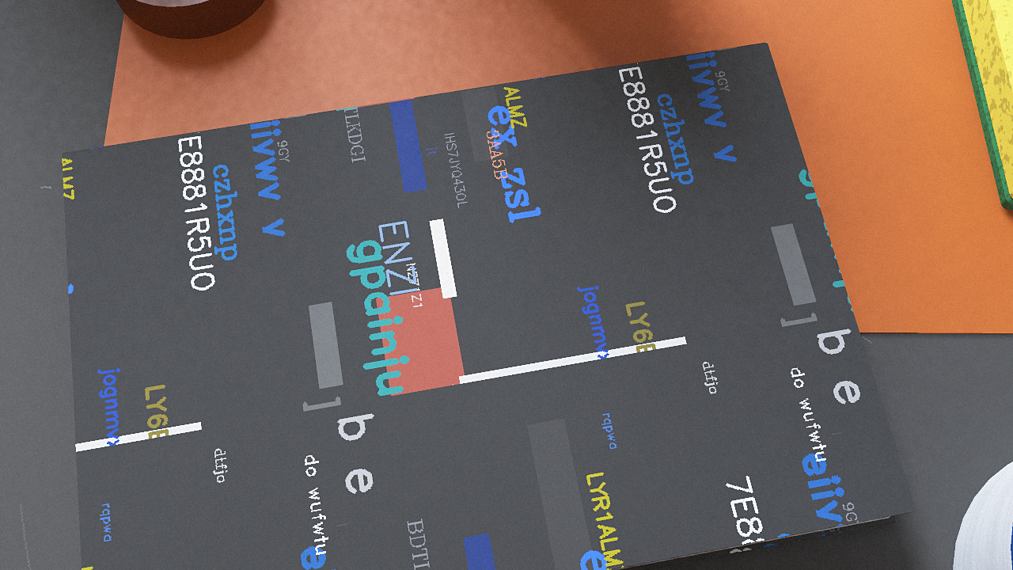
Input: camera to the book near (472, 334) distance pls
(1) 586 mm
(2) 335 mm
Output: 2
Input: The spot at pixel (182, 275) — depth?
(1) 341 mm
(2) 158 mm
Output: 1
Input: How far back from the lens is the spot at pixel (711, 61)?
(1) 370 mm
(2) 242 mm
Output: 1
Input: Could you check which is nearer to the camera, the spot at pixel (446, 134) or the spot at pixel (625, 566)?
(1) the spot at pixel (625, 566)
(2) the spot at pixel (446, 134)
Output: 1
